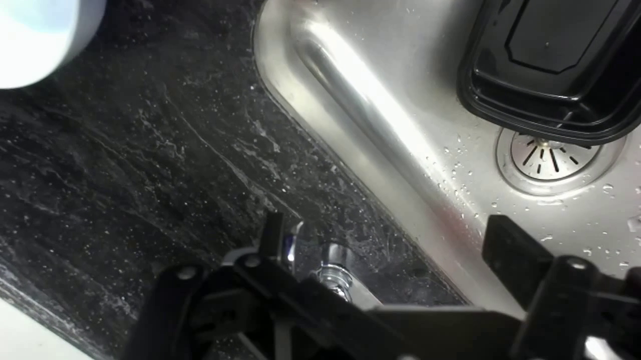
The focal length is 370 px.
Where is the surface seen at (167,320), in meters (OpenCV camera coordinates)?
(-0.037, 0.033, 0.088)

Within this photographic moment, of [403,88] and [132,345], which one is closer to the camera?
[132,345]

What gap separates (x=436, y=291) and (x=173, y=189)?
7.96 inches

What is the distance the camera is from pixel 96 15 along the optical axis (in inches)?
7.06

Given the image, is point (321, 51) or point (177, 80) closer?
point (177, 80)

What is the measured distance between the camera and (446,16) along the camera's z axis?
0.31 metres

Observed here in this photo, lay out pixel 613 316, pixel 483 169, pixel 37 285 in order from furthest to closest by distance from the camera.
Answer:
pixel 483 169
pixel 37 285
pixel 613 316

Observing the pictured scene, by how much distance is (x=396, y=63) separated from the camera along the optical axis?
1.069ft

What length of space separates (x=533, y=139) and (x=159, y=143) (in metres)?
0.34

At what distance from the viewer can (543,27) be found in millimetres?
301

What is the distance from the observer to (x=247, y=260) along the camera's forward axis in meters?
0.12

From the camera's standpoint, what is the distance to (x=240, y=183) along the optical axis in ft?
0.81

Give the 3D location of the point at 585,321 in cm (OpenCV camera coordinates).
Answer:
(6.1, 3.2, 8.5)

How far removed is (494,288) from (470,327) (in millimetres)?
356

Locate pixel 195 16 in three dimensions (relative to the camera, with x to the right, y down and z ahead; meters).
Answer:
(-0.068, -0.090, 0.200)

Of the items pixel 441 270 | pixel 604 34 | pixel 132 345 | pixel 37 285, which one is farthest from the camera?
pixel 604 34

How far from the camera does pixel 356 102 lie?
0.32 metres

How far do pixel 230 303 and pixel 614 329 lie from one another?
4.66 inches

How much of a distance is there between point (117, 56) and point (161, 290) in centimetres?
17.4

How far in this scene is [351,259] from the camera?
0.871ft

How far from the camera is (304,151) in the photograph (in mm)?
229

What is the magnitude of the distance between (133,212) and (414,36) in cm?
26.2

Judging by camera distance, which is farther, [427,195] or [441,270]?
[427,195]
